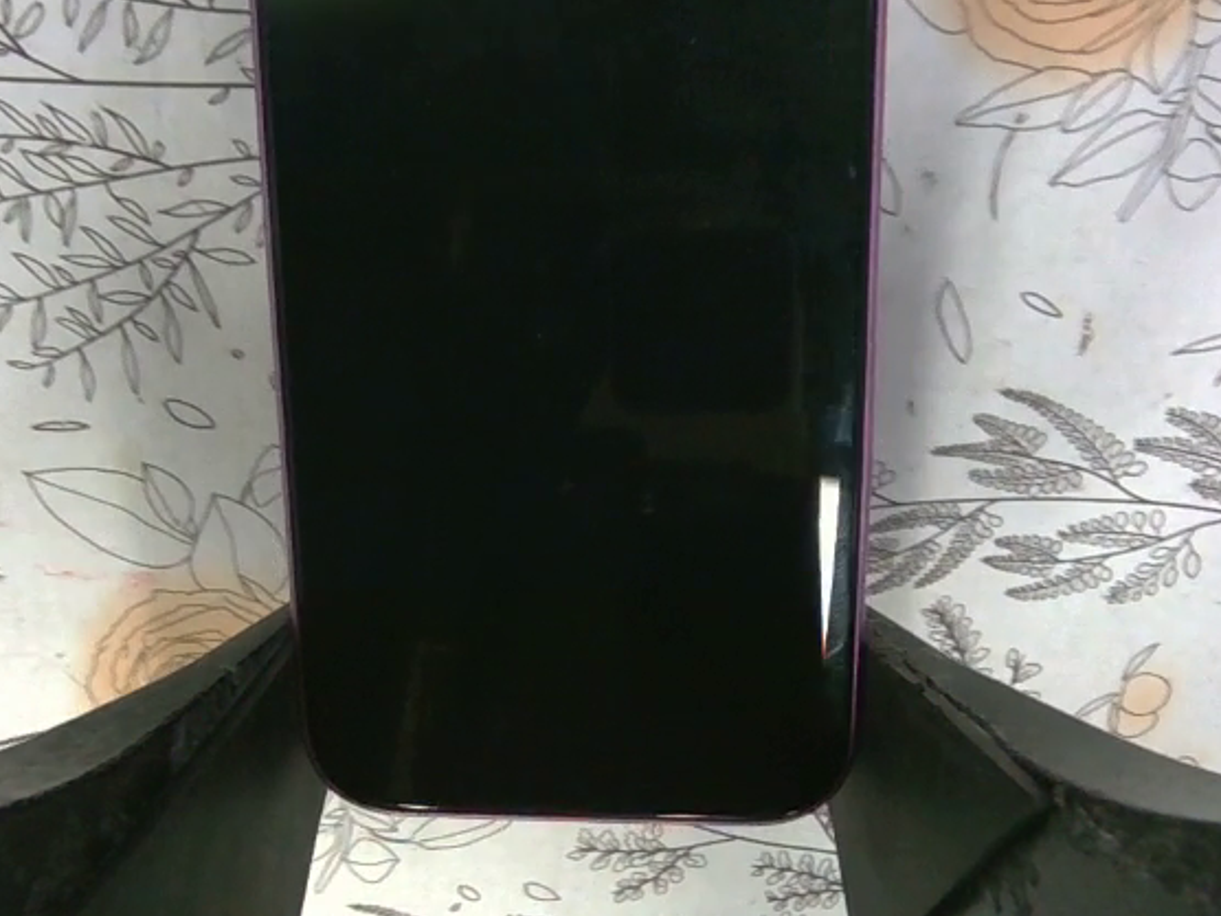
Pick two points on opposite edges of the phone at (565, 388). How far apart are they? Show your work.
Actual size ≈ 6.5 cm
Edge pixels: (279, 388), (868, 388)
Apparent size = 868 − 279 = 589 px
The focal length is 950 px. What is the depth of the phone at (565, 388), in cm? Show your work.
Depth = focal length × actual size / apparent size = 950 × 6.5 / 589 = 10.5 cm
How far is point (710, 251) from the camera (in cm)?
10.0
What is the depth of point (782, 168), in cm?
9.8
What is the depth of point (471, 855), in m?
0.17
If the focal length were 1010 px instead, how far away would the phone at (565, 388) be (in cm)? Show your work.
Depth = focal length × actual size / apparent size = 1010 × 6.5 / 589 = 11.1 cm
